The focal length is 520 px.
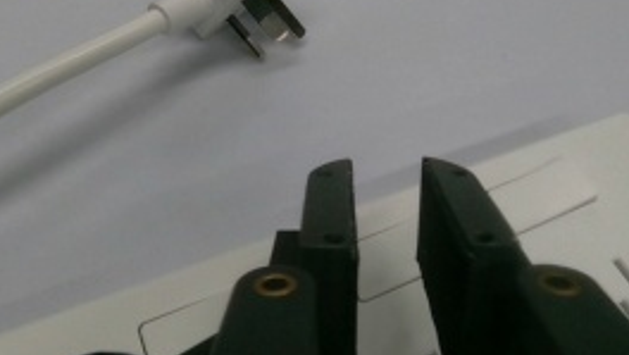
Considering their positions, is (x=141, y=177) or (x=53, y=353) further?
(x=141, y=177)

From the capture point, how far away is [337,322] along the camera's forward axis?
2.96 inches

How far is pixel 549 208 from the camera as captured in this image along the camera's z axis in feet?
0.434

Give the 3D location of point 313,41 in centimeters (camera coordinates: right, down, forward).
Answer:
(0.0, -5.1, 19.4)

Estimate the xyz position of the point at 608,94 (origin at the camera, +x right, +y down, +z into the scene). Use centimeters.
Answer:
(11.5, -3.2, 19.6)

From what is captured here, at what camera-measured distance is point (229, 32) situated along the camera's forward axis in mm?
192

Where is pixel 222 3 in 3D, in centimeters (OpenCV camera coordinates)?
(-2.9, -5.5, 16.4)

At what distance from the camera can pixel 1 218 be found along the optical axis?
143mm

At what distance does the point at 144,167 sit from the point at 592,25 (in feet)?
0.634

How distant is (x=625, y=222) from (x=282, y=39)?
12.8 cm

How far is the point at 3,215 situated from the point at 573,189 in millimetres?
154

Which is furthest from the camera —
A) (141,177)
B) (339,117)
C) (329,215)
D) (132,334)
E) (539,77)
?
(539,77)

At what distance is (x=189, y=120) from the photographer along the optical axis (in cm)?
16.7

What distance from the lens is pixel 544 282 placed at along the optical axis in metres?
0.070

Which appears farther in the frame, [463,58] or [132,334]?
[463,58]

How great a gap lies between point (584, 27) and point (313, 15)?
118 mm

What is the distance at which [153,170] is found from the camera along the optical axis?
0.156m

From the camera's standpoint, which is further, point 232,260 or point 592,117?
point 592,117

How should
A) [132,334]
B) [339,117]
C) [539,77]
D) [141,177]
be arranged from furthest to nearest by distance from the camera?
[539,77]
[339,117]
[141,177]
[132,334]

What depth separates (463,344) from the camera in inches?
3.03

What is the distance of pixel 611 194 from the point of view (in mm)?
138

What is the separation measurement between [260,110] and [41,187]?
69 millimetres

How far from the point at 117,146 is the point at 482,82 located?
5.10 inches
